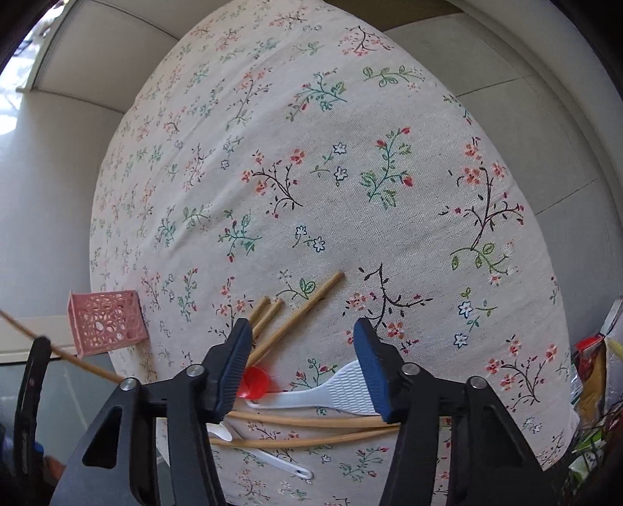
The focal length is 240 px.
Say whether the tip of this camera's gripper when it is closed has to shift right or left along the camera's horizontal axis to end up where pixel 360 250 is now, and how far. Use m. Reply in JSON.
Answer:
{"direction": "right", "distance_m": 0.032}

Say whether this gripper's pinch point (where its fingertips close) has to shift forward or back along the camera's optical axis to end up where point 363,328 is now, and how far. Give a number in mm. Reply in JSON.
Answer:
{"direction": "back", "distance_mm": 23}

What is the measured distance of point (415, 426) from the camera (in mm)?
50

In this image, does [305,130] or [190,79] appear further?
[190,79]

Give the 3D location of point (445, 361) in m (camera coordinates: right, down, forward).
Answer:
(0.083, 0.058, 0.114)

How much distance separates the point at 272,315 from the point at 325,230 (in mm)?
70

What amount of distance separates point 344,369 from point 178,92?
15.48 inches

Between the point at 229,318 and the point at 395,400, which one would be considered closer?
the point at 395,400

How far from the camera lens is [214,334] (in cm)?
19.4

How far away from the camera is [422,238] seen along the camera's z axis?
121mm

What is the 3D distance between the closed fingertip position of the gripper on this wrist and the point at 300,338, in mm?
31

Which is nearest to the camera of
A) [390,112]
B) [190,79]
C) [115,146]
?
[390,112]

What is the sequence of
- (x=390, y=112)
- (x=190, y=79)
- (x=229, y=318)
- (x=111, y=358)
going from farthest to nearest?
(x=111, y=358)
(x=190, y=79)
(x=229, y=318)
(x=390, y=112)

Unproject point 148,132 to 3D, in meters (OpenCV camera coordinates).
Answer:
(-0.249, -0.208, 0.279)

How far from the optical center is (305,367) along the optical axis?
0.509 ft

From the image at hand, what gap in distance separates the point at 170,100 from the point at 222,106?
15.1cm

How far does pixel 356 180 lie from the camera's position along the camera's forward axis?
138mm

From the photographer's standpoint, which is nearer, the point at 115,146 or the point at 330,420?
the point at 330,420

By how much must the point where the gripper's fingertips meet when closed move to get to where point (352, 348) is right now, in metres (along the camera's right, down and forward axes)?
(0.029, 0.017, 0.011)

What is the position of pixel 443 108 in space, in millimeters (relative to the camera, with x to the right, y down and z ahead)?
(88, -97, 108)

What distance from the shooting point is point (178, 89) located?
9.68 inches

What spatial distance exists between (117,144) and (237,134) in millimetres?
407

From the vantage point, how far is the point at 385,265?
0.430ft

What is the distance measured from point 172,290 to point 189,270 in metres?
0.04

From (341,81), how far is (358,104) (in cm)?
2.8

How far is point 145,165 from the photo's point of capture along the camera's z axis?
0.27m

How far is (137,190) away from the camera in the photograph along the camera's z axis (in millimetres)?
279
